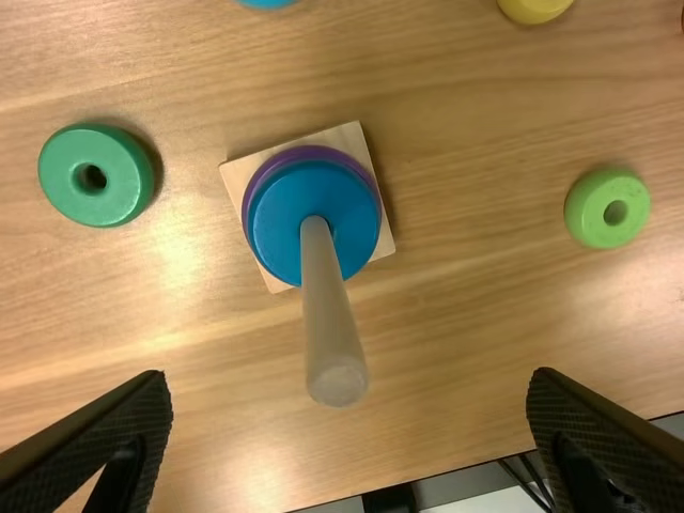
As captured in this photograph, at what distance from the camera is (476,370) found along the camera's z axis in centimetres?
32.2

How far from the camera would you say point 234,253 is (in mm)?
270

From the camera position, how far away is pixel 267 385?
30.5 centimetres

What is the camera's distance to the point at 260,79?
0.237 metres

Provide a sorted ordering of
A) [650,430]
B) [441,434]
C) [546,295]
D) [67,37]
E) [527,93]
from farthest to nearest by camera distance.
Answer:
1. [441,434]
2. [546,295]
3. [527,93]
4. [67,37]
5. [650,430]

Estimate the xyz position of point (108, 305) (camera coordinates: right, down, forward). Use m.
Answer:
(-0.155, 0.033, 0.271)

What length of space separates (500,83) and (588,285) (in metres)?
0.164

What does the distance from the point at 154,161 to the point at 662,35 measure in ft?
1.044

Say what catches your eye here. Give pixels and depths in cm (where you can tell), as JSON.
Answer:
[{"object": "dark green ring", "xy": [94, 176]}, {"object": "peg", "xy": [328, 321], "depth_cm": 10.6}]

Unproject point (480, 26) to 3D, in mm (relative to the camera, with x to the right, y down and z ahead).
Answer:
(79, -133, 242)

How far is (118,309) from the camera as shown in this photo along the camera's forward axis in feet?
0.895

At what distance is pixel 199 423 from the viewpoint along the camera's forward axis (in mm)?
308

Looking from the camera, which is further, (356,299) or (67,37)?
(356,299)

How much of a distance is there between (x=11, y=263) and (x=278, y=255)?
18.3 centimetres

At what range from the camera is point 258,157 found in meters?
0.232

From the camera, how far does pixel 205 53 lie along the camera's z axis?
0.230m

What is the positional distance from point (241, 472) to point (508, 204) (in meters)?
0.285

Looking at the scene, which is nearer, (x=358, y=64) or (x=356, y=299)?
(x=358, y=64)
